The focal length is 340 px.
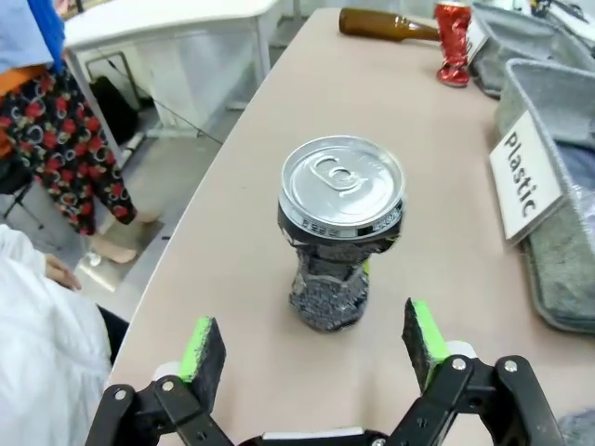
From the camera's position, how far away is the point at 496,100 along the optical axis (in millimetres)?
401

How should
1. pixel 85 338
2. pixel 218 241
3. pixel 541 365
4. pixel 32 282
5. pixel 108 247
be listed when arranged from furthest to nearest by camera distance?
pixel 108 247 > pixel 85 338 > pixel 32 282 > pixel 218 241 > pixel 541 365

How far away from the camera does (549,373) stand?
186mm

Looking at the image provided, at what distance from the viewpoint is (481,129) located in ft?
1.18

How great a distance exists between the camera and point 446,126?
1.194ft

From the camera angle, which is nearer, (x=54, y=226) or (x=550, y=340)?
(x=550, y=340)

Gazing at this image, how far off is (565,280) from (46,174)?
4.034 feet

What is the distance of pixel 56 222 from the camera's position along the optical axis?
1.36 m

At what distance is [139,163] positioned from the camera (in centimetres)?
172.7

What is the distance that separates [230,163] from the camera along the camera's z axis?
13.62 inches

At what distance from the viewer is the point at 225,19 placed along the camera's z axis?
72.9 cm

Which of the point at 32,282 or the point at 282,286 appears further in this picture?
the point at 32,282

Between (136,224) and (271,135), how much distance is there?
130.5 cm

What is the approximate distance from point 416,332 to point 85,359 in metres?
0.42

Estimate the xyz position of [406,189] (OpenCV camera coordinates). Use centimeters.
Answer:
(10.2, -3.7, 30.7)

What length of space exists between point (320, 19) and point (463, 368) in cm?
70.9

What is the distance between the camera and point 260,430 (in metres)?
0.19

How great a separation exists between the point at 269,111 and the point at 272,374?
30.7cm

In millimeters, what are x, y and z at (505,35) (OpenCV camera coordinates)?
(421, -394, 514)

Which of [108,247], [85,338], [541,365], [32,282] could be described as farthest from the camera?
[108,247]

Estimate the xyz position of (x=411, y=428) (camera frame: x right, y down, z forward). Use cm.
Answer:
(2.8, 5.0, 7.1)

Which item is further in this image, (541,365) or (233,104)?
(233,104)

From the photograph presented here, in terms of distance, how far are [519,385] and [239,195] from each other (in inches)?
11.02
